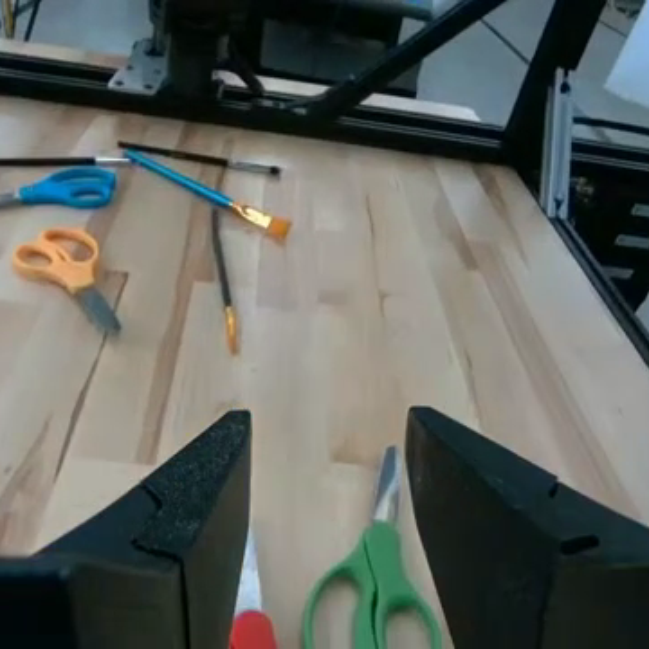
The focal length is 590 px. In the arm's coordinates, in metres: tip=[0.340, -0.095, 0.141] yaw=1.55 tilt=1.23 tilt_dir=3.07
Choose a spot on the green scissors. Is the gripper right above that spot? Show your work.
Green scissors: pixel (370, 566)
Spot straight below the gripper: below the picture
Gap right in the picture ≈ 0.054 m
Gap up in the picture ≈ 0.058 m
Picture right, in the arm's axes = (cos(yaw), sin(yaw)) = (cos(1.55), sin(1.55)) = (0.021, 1.000)
Picture up, in the arm's axes = (-sin(yaw), cos(yaw)) = (-1.000, 0.021)
Move = gap right × picture right + gap up × picture up = 0.054 × (0.021, 1.000) + 0.058 × (-1.000, 0.021) = (-0.057, 0.055) m
Goal = tip + move = (0.340, -0.095) + (-0.057, 0.055) = (0.283, -0.040) m
Length of the move = √((-0.057)² + 0.055²) = 0.079 m
Lined up (within 0.02 m)? 0.079 ≥ 0.02, so no
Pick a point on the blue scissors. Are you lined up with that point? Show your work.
Blue scissors: pixel (78, 188)
Spot straight below the gripper: below the picture
Gap right in the picture ≈ -0.149 m
Gap up in the picture ≈ 0.353 m
Picture right, in the arm's axes = (cos(yaw), sin(yaw)) = (cos(1.55), sin(1.55)) = (0.021, 1.000)
Picture up, in the arm's axes = (-sin(yaw), cos(yaw)) = (-1.000, 0.021)
Move = gap right × picture right + gap up × picture up = -0.149 × (0.021, 1.000) + 0.353 × (-1.000, 0.021) = (-0.356, -0.142) m
Goal = tip + move = (0.340, -0.095) + (-0.356, -0.142) = (-0.016, -0.237) m
Length of the move = √((-0.356)² + (-0.142)²) = 0.383 m
Lined up (within 0.02 m)? 0.383 ≥ 0.02, so no
